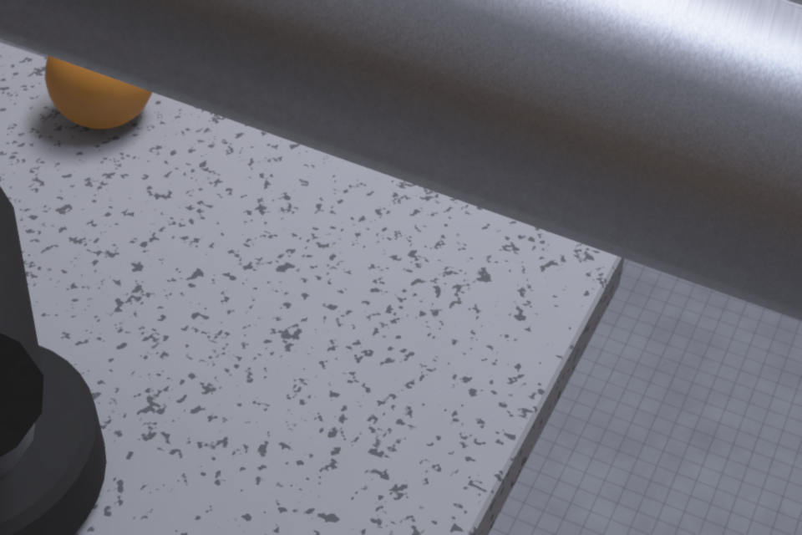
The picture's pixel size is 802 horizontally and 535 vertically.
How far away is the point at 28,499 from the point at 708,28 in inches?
13.38

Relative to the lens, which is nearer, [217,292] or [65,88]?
[217,292]

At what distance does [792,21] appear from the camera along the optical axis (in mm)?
263

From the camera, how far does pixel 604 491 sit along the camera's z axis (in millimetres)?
1359

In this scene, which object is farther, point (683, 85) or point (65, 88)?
point (65, 88)

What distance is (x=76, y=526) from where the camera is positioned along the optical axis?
0.509 metres

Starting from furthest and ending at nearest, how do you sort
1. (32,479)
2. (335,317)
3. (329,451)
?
(335,317) > (329,451) > (32,479)

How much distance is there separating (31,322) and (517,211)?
0.236 meters

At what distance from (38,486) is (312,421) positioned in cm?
12.6

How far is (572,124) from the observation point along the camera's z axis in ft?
0.850

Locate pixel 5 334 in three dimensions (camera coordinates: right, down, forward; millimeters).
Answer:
(-134, 23, 418)

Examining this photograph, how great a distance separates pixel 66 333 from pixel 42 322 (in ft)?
0.049

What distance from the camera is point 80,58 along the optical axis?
0.975ft

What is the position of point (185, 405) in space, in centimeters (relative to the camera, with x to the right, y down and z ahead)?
(-9.8, 6.3, 56.5)

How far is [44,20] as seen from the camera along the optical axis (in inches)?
11.35

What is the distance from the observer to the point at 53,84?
2.230 feet

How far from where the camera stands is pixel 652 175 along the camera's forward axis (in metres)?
0.259

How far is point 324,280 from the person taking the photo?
0.624 metres

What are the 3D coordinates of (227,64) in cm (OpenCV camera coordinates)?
(-3.9, -4.5, 27.6)

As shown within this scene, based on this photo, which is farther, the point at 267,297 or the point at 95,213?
the point at 95,213

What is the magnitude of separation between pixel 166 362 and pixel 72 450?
89 mm

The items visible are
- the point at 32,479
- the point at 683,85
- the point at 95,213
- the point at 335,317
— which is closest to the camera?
the point at 683,85

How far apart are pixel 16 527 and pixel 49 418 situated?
0.170 ft
